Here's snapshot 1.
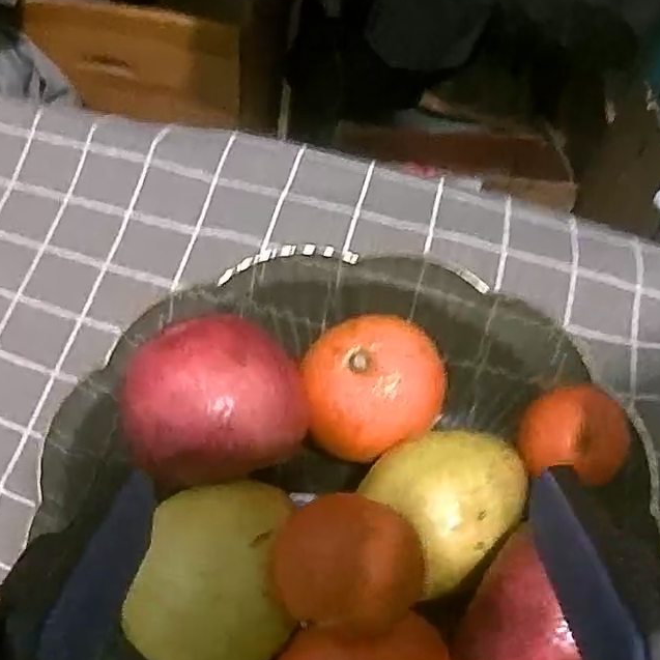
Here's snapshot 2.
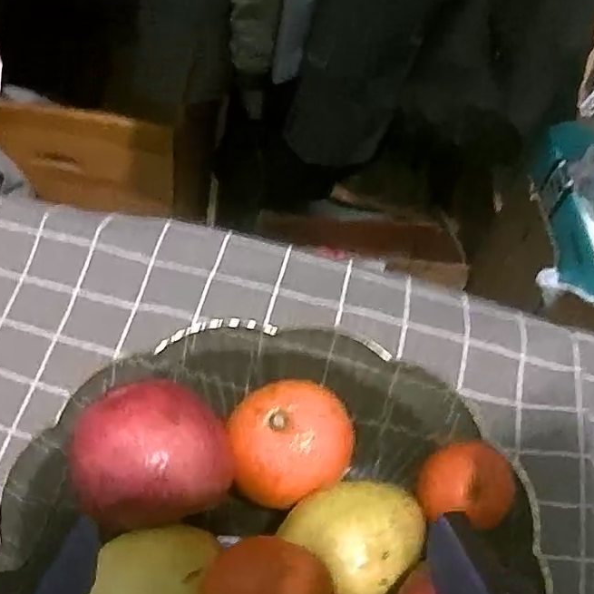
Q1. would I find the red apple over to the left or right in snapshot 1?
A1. left

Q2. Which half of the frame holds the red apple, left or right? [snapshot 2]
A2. left

